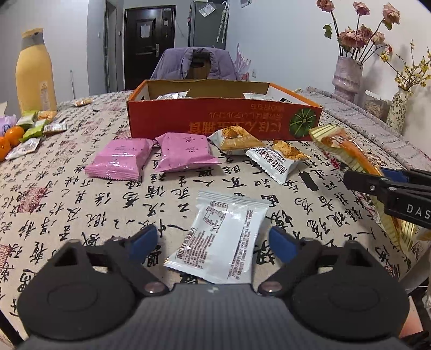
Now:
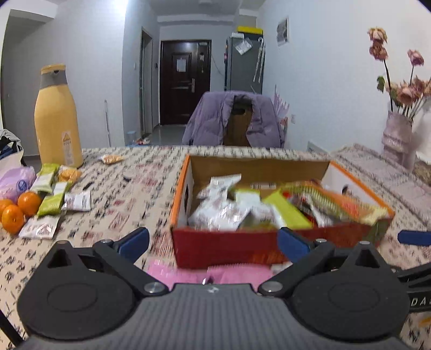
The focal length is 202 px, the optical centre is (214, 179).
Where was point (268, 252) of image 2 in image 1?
[202, 121]
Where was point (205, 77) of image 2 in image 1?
[169, 41]
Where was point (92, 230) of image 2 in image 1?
[68, 139]
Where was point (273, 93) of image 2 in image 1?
[235, 51]
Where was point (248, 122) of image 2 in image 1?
[207, 73]
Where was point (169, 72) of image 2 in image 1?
[133, 38]
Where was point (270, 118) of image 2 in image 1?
[227, 69]
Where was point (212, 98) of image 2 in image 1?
[173, 53]
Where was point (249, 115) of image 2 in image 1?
[207, 67]
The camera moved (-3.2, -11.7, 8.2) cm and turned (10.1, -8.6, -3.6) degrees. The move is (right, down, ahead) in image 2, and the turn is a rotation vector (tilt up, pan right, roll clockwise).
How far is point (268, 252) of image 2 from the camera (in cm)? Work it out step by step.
Match in image 1: (202, 121)
Lens distortion: too large to triangulate
Estimated depth ~ 21.4 cm
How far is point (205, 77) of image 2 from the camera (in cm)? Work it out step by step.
Match in image 1: (169, 41)
Lens distortion: too large to triangulate
Estimated depth ~ 424.9 cm
